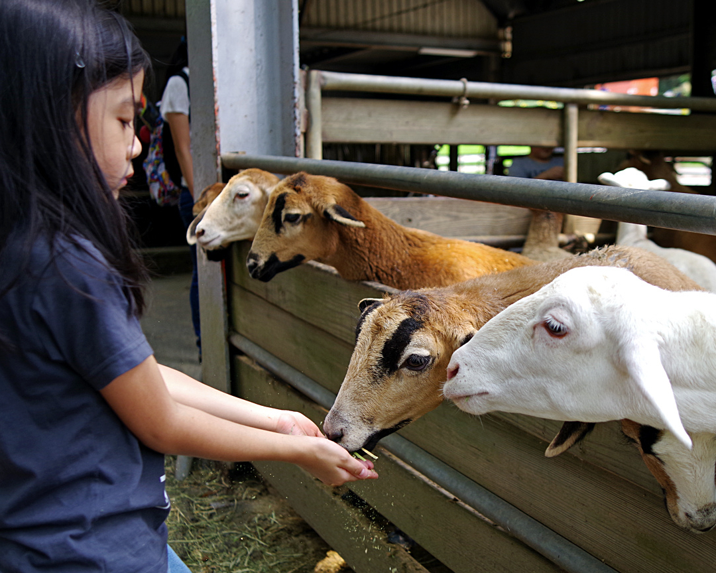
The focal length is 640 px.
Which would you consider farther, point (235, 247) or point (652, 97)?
point (652, 97)

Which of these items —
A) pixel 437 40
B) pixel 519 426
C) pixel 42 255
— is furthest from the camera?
pixel 437 40

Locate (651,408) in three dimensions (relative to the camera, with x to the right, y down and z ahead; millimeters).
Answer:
(533, 221, 1154)

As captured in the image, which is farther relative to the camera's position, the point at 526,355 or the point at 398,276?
the point at 398,276

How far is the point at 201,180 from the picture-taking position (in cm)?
396

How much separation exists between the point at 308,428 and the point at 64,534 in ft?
2.23

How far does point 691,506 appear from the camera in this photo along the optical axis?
1.30 m

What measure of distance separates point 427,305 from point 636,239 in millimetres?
2933

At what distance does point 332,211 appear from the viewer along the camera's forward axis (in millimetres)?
2799

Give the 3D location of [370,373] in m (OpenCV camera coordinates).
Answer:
(0.03, 0.23, 1.68)

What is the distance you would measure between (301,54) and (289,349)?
33.7ft

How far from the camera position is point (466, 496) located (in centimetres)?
205

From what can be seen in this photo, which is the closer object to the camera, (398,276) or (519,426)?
(519,426)

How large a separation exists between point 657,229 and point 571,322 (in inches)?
158

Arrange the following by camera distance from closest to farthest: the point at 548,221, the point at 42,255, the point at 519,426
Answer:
the point at 42,255
the point at 519,426
the point at 548,221

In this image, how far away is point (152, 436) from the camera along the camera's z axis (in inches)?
47.1

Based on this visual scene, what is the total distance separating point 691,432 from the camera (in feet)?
4.00

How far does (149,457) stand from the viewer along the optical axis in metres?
1.24

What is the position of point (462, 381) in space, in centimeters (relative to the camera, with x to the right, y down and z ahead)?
(23, 21, 142)

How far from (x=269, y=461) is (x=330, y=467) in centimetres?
245

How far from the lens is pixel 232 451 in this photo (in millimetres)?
1290

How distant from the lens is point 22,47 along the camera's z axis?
107 centimetres

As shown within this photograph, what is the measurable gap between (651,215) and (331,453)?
0.84 metres
